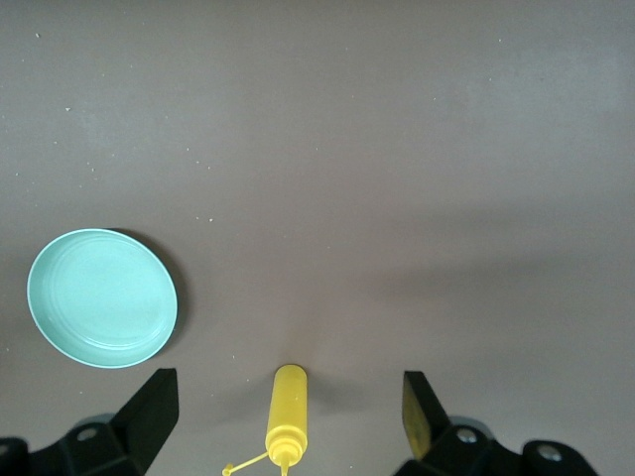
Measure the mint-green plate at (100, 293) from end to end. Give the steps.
Physical size ≈ 19.9 cm
Endpoints: (48, 245), (156, 352)
Apparent size = √((156 - 48)² + (352 - 245)²) = 152 px
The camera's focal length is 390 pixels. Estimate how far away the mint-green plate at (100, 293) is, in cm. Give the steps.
Distance from the camera = focal length × physical size / apparent size = 390 × 19.9 / 152 = 51.1 cm
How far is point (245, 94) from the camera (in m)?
0.48
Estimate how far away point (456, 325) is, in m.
0.55
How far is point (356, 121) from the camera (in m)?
0.49
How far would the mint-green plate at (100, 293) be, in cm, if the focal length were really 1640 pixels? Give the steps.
Distance from the camera = focal length × physical size / apparent size = 1640 × 19.9 / 152 = 214.7 cm
